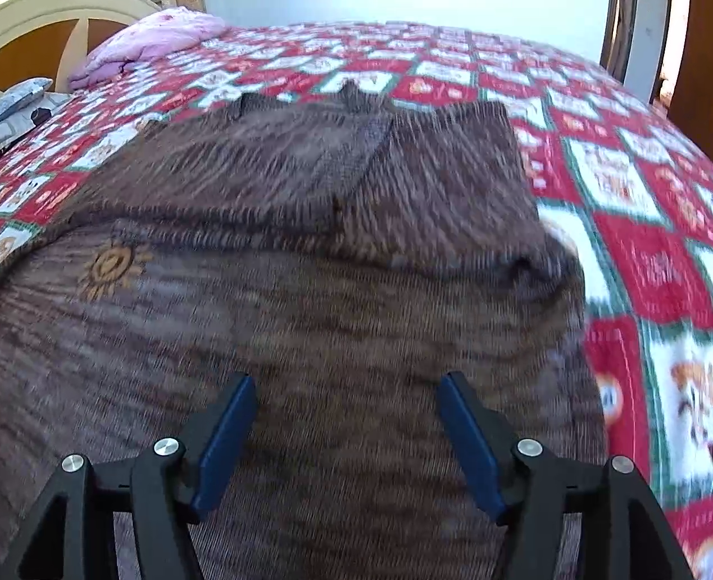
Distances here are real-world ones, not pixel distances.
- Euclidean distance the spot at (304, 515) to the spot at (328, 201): 134 mm
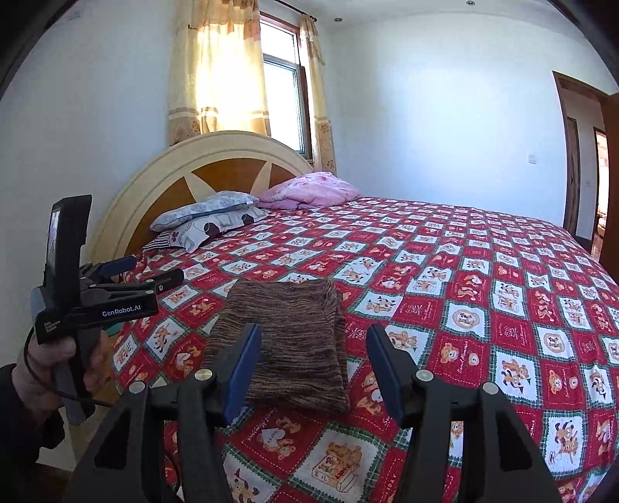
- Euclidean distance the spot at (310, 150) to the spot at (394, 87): 1039 mm
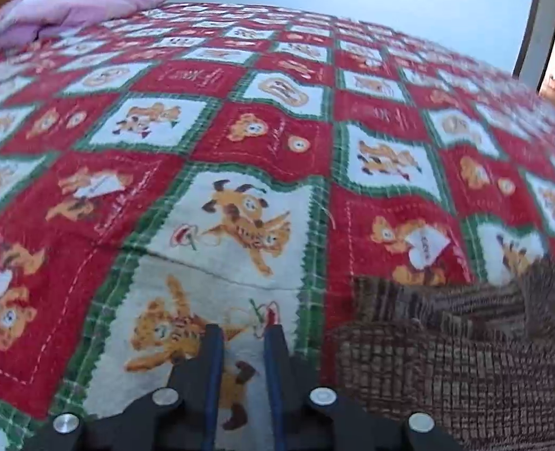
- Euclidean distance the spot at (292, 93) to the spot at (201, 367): 249 mm
